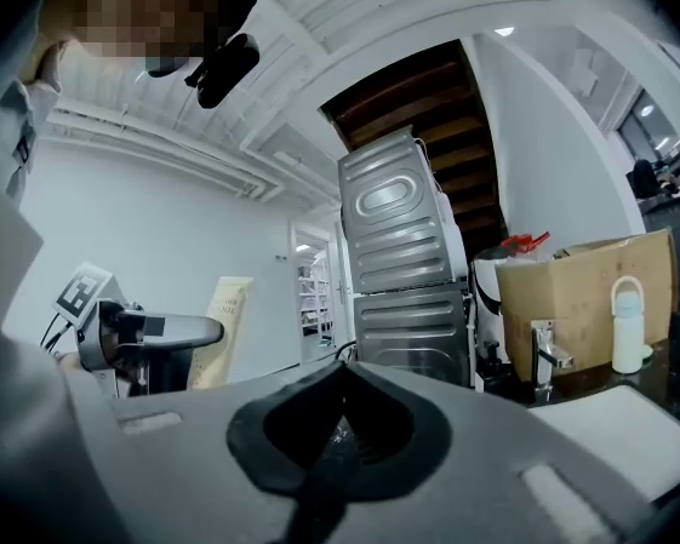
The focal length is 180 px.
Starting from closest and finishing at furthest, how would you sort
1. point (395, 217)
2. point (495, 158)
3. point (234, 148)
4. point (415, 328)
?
point (415, 328) < point (395, 217) < point (495, 158) < point (234, 148)

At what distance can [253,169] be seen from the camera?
68.70 inches

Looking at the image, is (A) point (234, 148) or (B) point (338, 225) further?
(B) point (338, 225)

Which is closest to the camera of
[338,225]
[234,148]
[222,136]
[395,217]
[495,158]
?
[395,217]

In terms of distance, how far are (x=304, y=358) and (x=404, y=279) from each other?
7.159 feet

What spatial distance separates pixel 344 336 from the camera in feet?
8.214

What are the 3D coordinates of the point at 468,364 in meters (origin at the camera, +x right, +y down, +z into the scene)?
(0.519, 0.372, 0.607)

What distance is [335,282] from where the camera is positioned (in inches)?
118.68

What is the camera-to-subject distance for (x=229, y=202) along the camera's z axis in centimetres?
198.8

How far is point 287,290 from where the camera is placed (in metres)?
2.448

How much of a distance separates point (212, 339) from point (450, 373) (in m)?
0.841

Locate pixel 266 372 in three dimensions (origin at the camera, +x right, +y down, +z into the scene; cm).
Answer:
(-89.3, 121.8, 196.5)

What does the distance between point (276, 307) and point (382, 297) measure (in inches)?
69.99

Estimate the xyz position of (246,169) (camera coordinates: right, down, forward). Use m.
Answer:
(-1.008, -1.117, 1.707)

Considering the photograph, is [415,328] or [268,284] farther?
[268,284]

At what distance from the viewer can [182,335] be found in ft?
0.450

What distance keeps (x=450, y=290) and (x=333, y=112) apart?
1801 mm

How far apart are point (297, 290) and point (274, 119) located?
205.5 centimetres

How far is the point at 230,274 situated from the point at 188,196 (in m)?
1.018

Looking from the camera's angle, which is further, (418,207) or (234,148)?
(234,148)

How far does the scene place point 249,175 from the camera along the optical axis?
185.6 centimetres

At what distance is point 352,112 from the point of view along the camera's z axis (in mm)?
1324

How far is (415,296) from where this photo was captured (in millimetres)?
755
